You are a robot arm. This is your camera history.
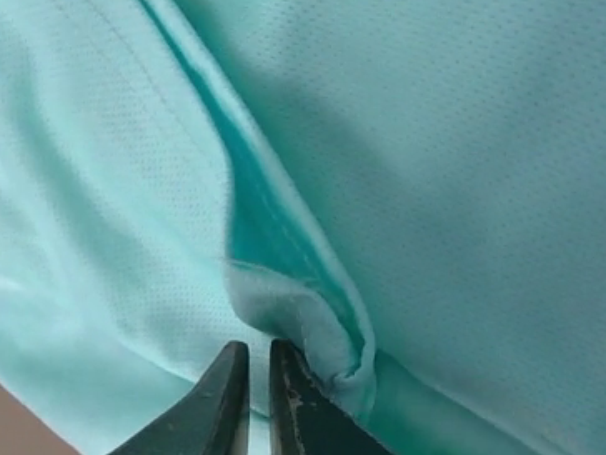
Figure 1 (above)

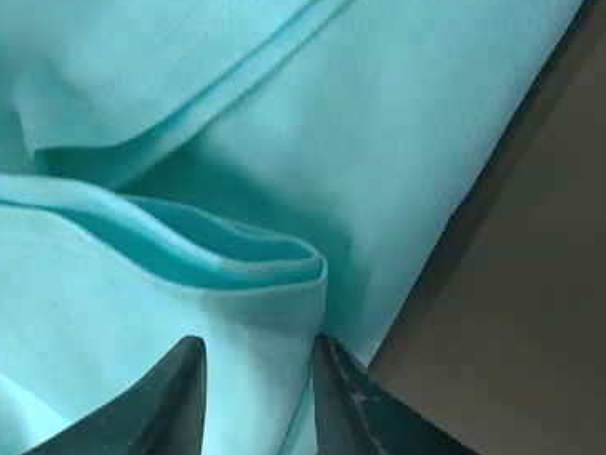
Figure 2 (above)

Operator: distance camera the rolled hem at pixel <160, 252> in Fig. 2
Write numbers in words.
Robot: One hundred fifty-one millimetres.
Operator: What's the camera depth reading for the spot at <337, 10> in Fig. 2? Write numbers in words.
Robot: One hundred forty-two millimetres.
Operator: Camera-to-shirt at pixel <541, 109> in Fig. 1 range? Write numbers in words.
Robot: Ninety-eight millimetres.
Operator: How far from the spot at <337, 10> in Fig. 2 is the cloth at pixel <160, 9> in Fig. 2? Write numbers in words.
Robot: Forty-six millimetres.
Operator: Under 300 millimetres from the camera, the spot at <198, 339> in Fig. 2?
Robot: Yes.
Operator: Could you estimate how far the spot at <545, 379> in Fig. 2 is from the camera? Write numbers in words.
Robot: One hundred thirty-nine millimetres.
